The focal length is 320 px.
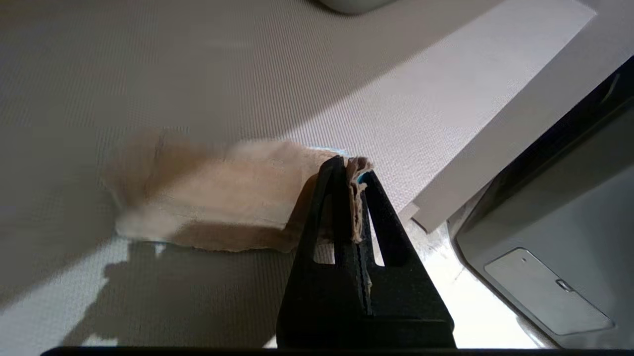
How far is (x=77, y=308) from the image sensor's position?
4.68 inches

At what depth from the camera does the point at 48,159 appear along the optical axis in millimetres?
152

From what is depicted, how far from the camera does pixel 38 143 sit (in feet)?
0.51

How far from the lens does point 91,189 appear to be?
146 millimetres

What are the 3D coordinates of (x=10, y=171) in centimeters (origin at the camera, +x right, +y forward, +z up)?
(-14.4, 14.6, 0.4)

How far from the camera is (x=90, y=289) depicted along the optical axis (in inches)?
4.85

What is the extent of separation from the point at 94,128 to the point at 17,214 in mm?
52

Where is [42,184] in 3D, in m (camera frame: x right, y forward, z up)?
(-0.128, 0.145, -0.002)

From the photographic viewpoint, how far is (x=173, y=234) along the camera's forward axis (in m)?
0.13

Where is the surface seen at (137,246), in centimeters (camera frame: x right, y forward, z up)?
(-7.5, 13.1, -2.7)

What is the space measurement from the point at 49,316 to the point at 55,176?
0.215 feet

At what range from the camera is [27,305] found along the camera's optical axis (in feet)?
0.39

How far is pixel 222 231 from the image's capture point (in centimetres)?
12.9

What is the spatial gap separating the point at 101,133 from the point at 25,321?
0.294ft

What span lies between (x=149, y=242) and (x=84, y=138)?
0.07 metres

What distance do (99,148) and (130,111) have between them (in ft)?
0.08

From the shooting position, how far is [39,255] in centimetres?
12.9
